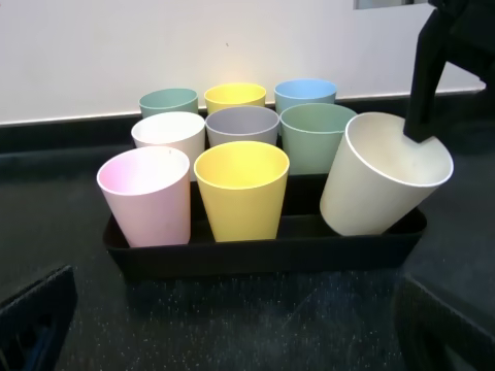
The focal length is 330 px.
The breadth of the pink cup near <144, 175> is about 7cm.
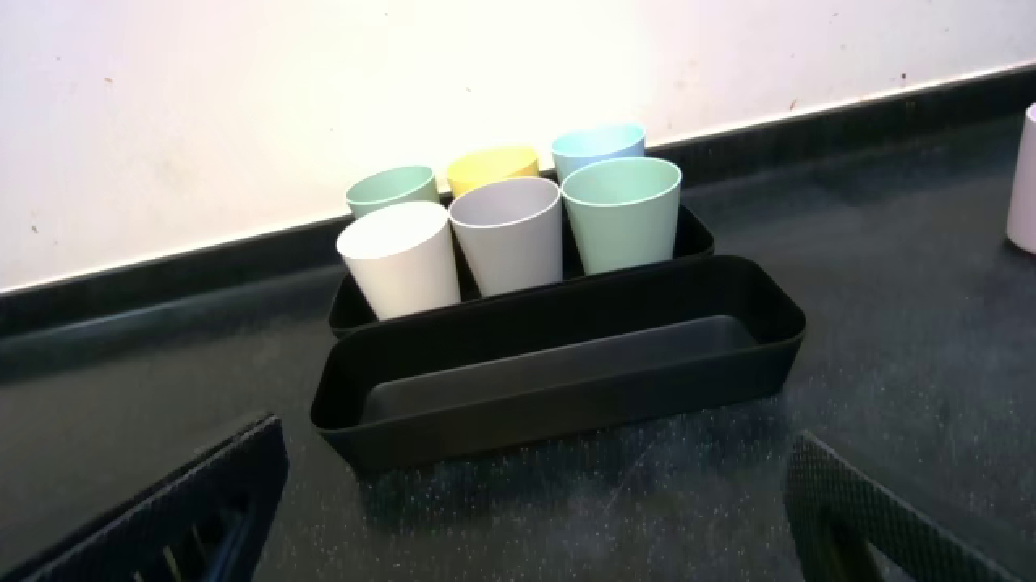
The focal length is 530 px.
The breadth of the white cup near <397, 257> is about 7cm.
